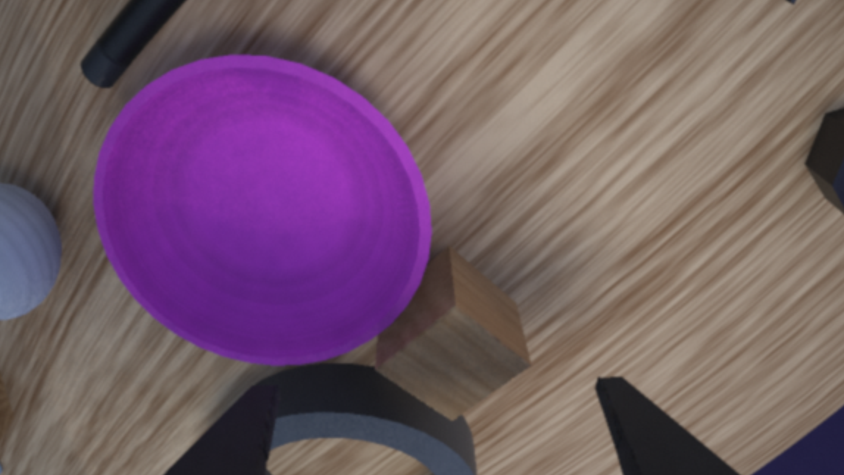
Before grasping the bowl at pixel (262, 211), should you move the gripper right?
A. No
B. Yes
A.
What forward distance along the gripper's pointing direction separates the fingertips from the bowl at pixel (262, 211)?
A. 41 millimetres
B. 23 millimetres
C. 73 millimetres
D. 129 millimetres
A.
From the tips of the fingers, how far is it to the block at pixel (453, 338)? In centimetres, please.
1.4 centimetres
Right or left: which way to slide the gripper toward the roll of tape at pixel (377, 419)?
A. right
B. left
B.
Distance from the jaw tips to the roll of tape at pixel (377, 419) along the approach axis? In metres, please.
0.018 metres
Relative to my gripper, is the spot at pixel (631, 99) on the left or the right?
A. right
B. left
A.
